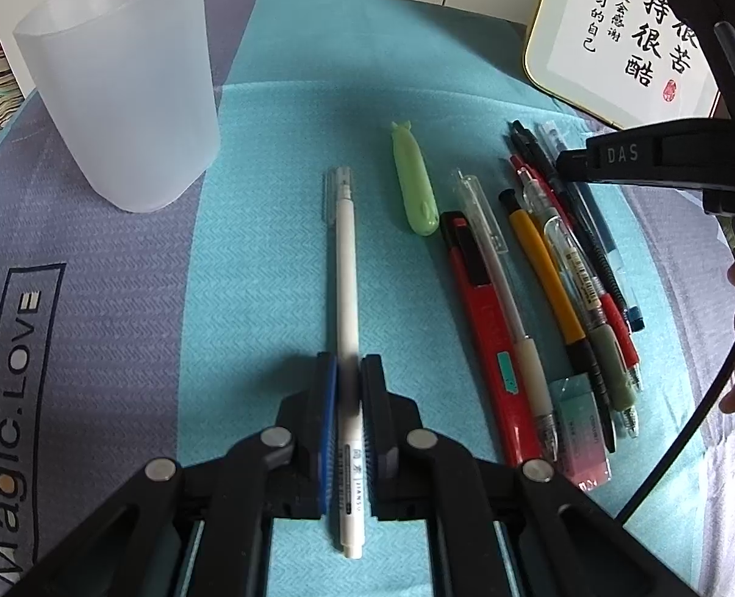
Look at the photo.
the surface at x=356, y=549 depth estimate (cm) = 10
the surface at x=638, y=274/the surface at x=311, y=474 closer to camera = surface at x=311, y=474
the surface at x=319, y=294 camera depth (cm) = 14
